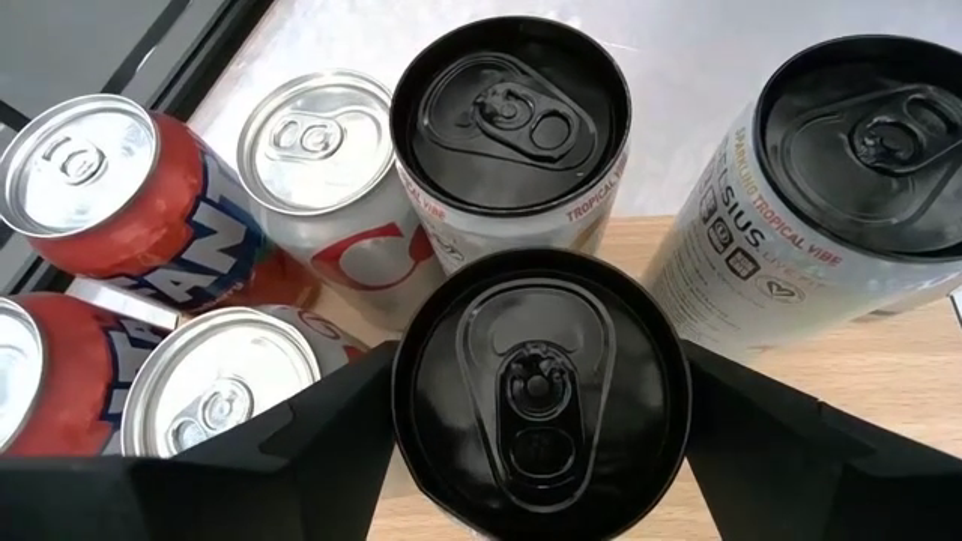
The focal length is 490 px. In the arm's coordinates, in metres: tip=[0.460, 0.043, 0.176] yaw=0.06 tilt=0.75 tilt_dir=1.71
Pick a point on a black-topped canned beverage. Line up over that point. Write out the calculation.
Black-topped canned beverage: pixel (543, 398)
Where the gripper would land: (529, 360)
Error right in the picture ≈ 0.001 m
Error up in the picture ≈ -0.012 m
Picture right, in the arm's axes = (cos(yaw), sin(yaw)) = (cos(0.06), sin(0.06)) = (0.998, 0.060)
Picture up, in the arm's axes = (-sin(yaw), cos(yaw)) = (-0.060, 0.998)
Move = error right * picture right + error up * picture up = 0.001 * (0.998, 0.060) + (-0.012) * (-0.060, 0.998) = (0.002, -0.012) m
New position = tip + move = (0.460, 0.043) + (0.002, -0.012) = (0.462, 0.031) m
Distance to move = sqrt(0.002^2 + (-0.012)^2) = 0.012 m
Lined up before moving (within 0.02 m)? 0.012 < 0.02, so yes
